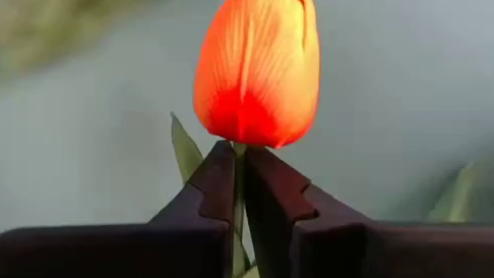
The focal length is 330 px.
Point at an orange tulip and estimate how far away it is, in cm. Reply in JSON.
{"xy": [258, 69], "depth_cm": 8.7}
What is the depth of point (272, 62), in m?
0.088
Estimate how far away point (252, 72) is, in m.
0.087
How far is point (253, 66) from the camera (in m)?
0.087
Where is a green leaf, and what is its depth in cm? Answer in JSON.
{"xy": [185, 149], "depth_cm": 17.1}
